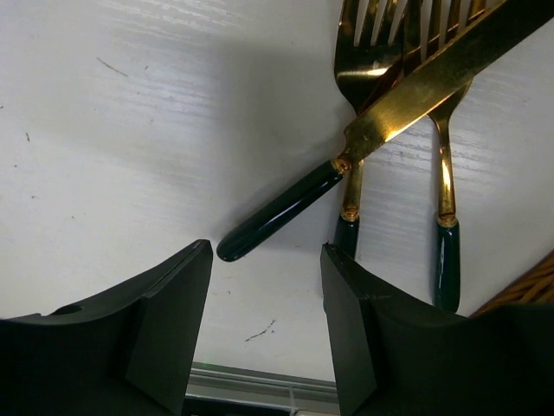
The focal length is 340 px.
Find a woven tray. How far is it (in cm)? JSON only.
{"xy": [533, 288], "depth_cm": 18.1}
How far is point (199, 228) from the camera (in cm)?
17.8
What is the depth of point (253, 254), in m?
0.190
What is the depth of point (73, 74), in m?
0.126
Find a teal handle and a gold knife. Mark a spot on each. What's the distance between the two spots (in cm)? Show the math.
Teal handle: at (447, 273), depth ≈ 18.0 cm
Gold knife: at (503, 26), depth ≈ 10.5 cm
Gap across the image ≈ 9.3 cm
Depth gap = 18.0 - 10.5 = 7.5 cm
Distance = √(gap across the image² + depth gap²) = √(9.3² + 7.5²) = 11.9 cm
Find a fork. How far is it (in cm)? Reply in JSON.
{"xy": [368, 68], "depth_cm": 11.9}
